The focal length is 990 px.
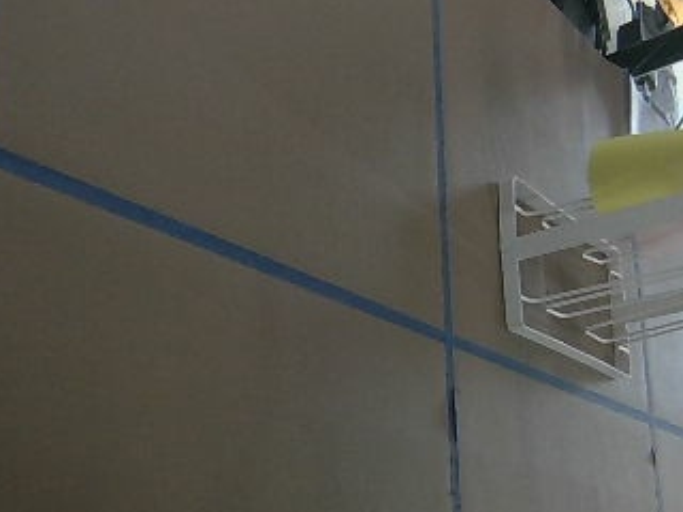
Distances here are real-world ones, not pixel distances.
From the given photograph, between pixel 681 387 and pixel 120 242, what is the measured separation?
824 mm

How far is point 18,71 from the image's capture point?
0.455 metres

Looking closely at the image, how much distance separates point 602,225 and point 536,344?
0.400ft

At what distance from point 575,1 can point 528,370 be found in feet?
2.063

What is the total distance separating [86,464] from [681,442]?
2.706 ft

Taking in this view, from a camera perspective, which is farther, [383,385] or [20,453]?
[383,385]

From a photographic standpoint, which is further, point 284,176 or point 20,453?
point 284,176

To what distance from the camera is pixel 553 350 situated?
2.844 feet

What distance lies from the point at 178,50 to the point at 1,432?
9.54 inches

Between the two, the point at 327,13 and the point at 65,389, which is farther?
the point at 327,13

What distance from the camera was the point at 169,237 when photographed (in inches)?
20.05

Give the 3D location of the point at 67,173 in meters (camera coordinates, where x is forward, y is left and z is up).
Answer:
(0.464, 0.128, 0.038)

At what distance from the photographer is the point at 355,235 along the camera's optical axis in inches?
25.68

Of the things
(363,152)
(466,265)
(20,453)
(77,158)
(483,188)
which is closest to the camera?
(20,453)

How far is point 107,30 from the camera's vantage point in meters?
0.509

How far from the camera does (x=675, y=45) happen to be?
1.274 m

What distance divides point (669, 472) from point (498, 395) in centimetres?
37.1

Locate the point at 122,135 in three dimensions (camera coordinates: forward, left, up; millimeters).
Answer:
(500, 109, 60)

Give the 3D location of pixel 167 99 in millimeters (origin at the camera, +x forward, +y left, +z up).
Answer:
(533, 92, 83)

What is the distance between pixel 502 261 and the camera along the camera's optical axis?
0.820 m

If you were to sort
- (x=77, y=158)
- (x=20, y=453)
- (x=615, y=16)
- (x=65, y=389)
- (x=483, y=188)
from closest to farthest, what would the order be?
(x=20, y=453) < (x=65, y=389) < (x=77, y=158) < (x=483, y=188) < (x=615, y=16)

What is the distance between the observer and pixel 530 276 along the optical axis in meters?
0.856

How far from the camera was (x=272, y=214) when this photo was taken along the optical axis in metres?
0.585
